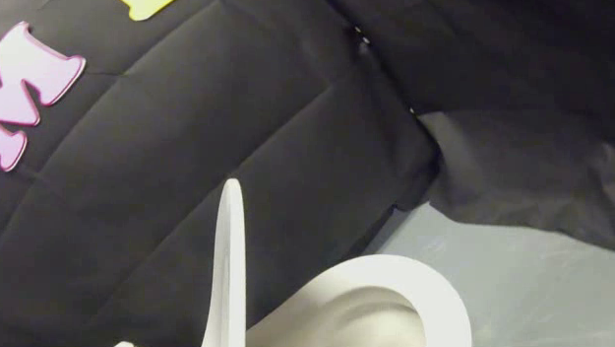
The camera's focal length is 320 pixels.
**Estimate, in the real 3D scene, the distance from the spot at 498,200 to the booth wall seen at 176,139.
(A) 55 cm (B) 105 cm**
(B) 105 cm

**Which is at less depth: the booth wall seen at 176,139 or the spot at 498,200?
(A) the spot at 498,200 (B) the booth wall seen at 176,139**
(B) the booth wall seen at 176,139

**how far between the spot at 132,268 and the spot at 250,16
(A) 57 cm (B) 84 cm**
(B) 84 cm

**Measure how far the spot at 326,219 and the spot at 22,169 are from each other.
(A) 186 cm (B) 43 cm (C) 90 cm**
(C) 90 cm

**Tell me if the spot at 132,268 is nearer to the camera than 30 cm.
(A) No (B) Yes**
(A) No

